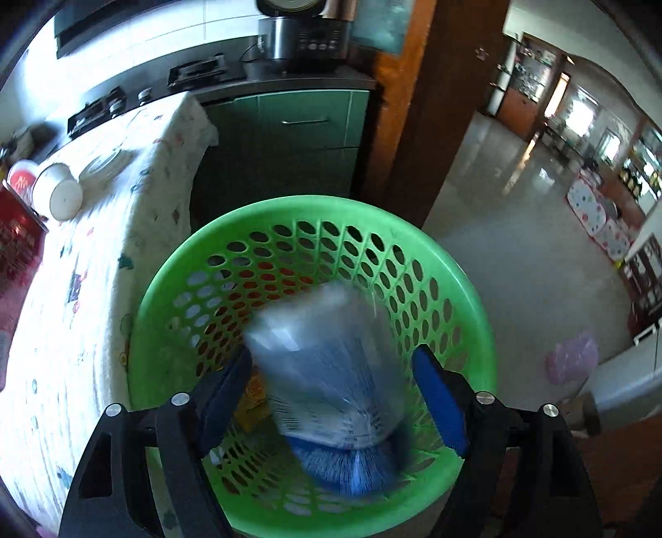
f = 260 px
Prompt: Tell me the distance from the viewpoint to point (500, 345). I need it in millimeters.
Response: Close to 972 mm.

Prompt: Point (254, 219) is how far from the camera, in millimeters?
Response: Somewhere near 209 mm.

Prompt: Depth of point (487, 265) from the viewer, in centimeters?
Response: Roughly 122.8 cm.

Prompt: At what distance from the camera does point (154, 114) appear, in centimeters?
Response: Estimated at 32.7 cm.

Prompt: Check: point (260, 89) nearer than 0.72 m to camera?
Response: yes

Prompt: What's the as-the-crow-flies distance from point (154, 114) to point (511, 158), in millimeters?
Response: Around 3365 mm.

